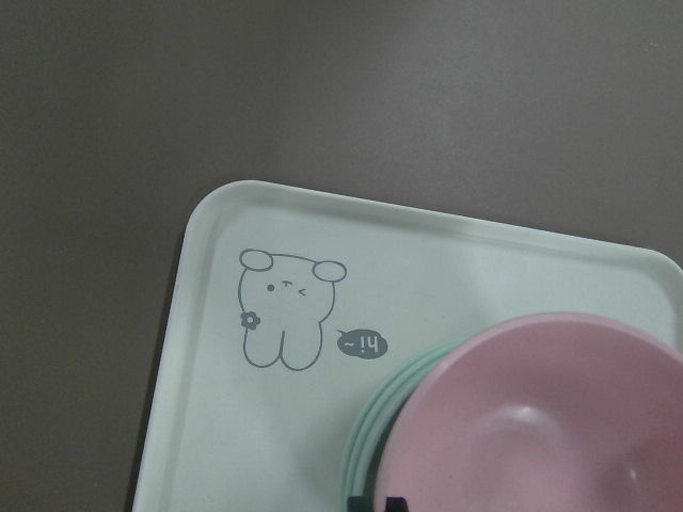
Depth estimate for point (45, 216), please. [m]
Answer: 0.257
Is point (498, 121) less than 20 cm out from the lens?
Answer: No.
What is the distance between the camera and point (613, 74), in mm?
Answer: 329
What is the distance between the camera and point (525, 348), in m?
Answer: 0.201
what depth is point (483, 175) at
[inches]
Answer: 11.9
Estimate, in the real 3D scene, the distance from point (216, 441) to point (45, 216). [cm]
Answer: 14.6
